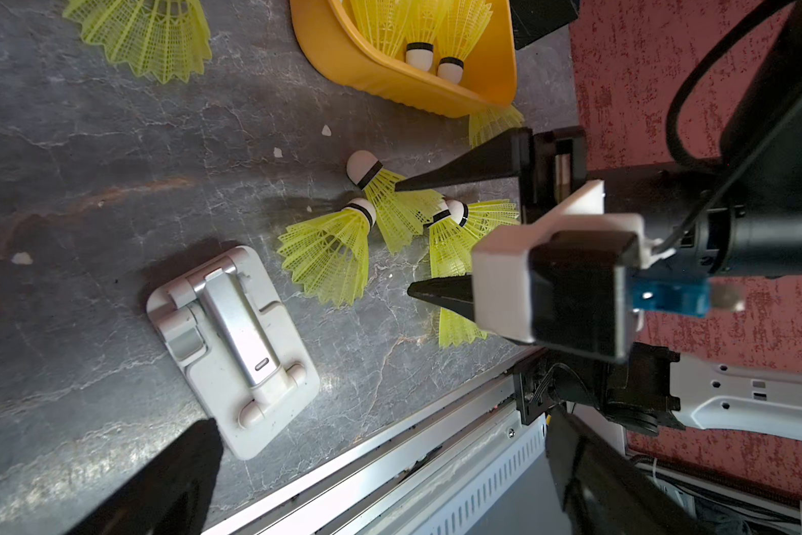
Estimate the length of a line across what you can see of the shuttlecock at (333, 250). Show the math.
True size ≈ 6.2 cm
Endpoints: (281, 243), (368, 255)
Size in pixels = √((368 − 281)² + (255 − 243)²) = 88 px
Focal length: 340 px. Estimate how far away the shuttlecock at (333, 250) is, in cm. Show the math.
Distance = focal length × true size / size in pixels = 340 × 6.2 / 88 = 24.0 cm
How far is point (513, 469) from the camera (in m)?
0.412
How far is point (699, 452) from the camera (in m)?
0.623
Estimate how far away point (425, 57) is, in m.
0.329
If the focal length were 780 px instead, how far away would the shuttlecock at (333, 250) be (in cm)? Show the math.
Distance = focal length × true size / size in pixels = 780 × 6.2 / 88 = 55.0 cm
